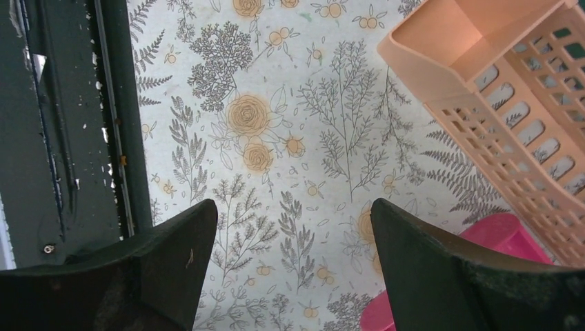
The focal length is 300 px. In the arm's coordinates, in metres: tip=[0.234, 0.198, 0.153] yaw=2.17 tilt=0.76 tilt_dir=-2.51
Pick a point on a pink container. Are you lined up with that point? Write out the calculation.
Pink container: at (498, 232)
Where the gripper would land if it went straight down: (299, 169)
Error right in the image ~ 0.178 m
Error up in the image ~ -0.053 m
Image right, in the arm's axes = (cos(yaw), sin(yaw)) = (cos(2.17), sin(2.17)) = (-0.564, 0.826)
Image up, in the arm's axes = (-sin(yaw), cos(yaw)) = (-0.826, -0.564)
Move = error right * image right + error up * image up = 0.178 * (-0.564, 0.826) + (-0.053) * (-0.826, -0.564) = (-0.057, 0.177) m
New position = tip + move = (0.234, 0.198) + (-0.057, 0.177) = (0.177, 0.375) m
Length of the move = sqrt((-0.057)**2 + 0.177**2) = 0.186 m
Lined up (within 0.02 m)? 0.186 >= 0.02, so no
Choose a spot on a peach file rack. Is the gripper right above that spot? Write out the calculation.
Peach file rack: at (484, 56)
Where the gripper would land if it went straight down: (299, 169)
Error right in the image ~ 0.137 m
Error up in the image ~ 0.091 m
Image right, in the arm's axes = (cos(yaw), sin(yaw)) = (cos(2.17), sin(2.17)) = (-0.564, 0.826)
Image up, in the arm's axes = (-sin(yaw), cos(yaw)) = (-0.826, -0.564)
Move = error right * image right + error up * image up = 0.137 * (-0.564, 0.826) + 0.091 * (-0.826, -0.564) = (-0.152, 0.062) m
New position = tip + move = (0.234, 0.198) + (-0.152, 0.062) = (0.082, 0.260) m
Length of the move = sqrt((-0.152)**2 + 0.062**2) = 0.164 m
Lined up (within 0.02 m)? 0.164 >= 0.02, so no
